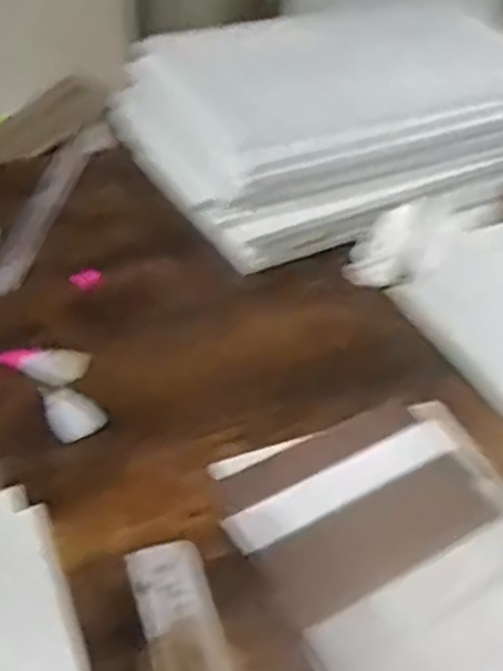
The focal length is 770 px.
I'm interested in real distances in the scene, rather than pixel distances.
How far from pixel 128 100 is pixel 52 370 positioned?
21.37 inches

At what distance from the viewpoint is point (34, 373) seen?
38.81 inches

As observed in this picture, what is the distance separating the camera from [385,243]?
47.04 inches

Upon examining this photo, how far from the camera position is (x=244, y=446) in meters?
0.91

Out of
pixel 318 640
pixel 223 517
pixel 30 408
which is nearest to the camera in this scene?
pixel 318 640

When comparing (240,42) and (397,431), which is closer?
(397,431)

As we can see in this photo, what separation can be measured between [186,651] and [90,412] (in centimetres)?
36.7

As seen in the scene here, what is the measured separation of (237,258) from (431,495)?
472 mm

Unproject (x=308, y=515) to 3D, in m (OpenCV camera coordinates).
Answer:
(0.064, 0.201, 0.847)

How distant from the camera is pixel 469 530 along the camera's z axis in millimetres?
853

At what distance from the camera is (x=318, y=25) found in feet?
5.16

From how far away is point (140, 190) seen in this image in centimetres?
130.3

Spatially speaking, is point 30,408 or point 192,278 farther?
point 192,278

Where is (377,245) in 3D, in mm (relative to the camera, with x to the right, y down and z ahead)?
(190, -133, 1202)

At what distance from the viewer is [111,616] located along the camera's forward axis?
2.325 ft

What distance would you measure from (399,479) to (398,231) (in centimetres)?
44.8

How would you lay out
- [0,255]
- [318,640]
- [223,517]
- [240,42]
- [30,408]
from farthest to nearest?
1. [240,42]
2. [0,255]
3. [30,408]
4. [223,517]
5. [318,640]

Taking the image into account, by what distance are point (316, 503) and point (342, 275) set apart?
452mm

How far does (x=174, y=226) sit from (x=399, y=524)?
2.109 feet

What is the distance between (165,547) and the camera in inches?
29.60

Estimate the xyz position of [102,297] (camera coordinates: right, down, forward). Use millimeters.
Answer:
(-224, -55, 1154)

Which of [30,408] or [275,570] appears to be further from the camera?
[30,408]

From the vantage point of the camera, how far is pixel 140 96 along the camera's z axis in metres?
1.28
